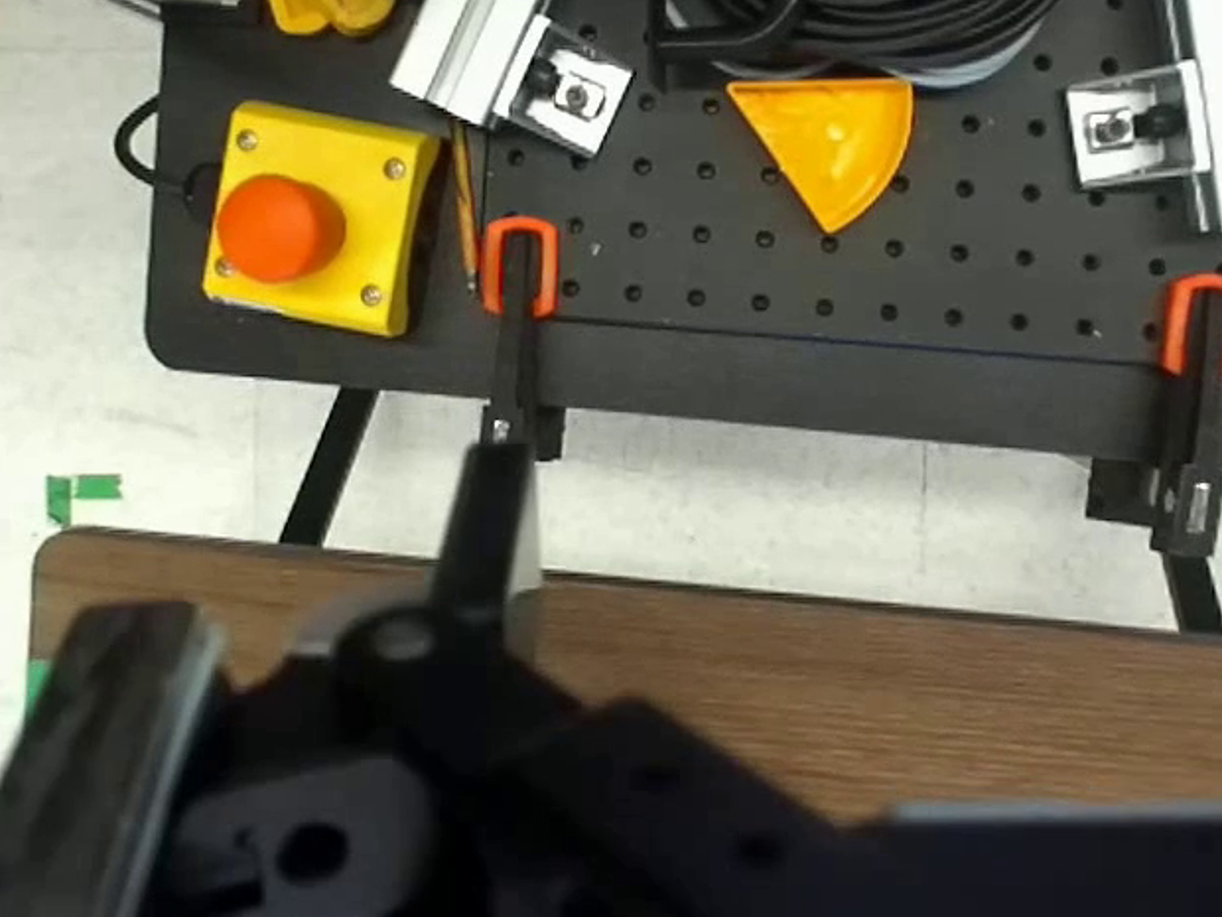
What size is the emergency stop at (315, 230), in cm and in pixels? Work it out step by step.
Physical size: about 8.4 cm
Endpoints: (298, 319), (337, 116)
Apparent size = sqrt((337 - 298)^2 + (319 - 116)^2) = 207 px
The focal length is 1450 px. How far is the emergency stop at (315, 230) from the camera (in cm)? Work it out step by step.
Distance = focal length * physical size / apparent size = 1450 * 8.4 / 207 = 58.8 cm
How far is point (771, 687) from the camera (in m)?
0.602
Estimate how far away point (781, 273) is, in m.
0.591
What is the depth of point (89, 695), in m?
0.104
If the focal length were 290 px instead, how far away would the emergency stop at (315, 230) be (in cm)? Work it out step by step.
Distance = focal length * physical size / apparent size = 290 * 8.4 / 207 = 11.8 cm
